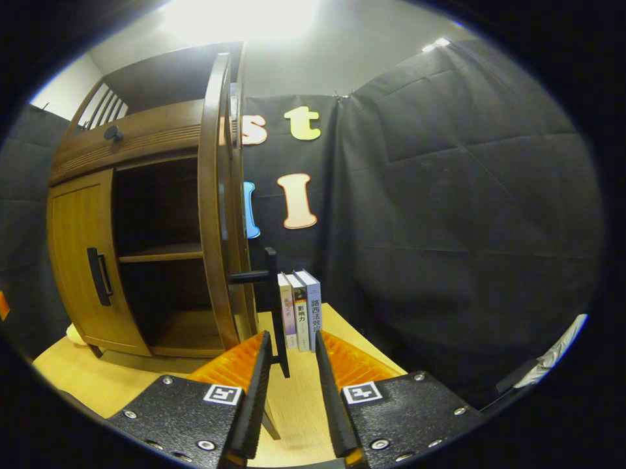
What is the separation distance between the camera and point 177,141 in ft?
1.020

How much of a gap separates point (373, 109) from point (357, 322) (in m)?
1.132

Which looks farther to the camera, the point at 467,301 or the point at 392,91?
the point at 392,91

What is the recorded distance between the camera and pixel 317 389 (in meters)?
0.361

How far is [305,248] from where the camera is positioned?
110.7 centimetres

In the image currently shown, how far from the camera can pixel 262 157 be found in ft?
3.463

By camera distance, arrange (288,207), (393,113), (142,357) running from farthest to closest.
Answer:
(288,207) > (393,113) > (142,357)

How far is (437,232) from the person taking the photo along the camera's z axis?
0.567 metres

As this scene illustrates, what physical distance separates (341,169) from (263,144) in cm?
45.7

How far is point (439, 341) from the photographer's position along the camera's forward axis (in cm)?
50.7

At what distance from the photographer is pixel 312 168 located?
1.091m

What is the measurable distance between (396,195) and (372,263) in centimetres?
31.1

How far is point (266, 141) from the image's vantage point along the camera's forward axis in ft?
3.469

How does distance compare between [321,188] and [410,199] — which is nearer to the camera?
[410,199]

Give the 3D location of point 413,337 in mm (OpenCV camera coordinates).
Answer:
(366, 405, 604)

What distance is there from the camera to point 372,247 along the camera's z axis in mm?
805

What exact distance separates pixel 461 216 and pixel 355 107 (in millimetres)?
852

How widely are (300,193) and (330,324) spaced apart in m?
0.739

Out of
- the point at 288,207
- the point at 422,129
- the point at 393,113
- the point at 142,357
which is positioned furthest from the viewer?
the point at 288,207

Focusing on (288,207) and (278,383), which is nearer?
(278,383)

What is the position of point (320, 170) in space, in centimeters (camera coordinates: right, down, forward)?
(4.6, -39.6, 109.7)

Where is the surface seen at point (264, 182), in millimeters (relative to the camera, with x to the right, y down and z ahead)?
(-252, -317, 1059)

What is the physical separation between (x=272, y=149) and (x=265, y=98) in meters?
0.478
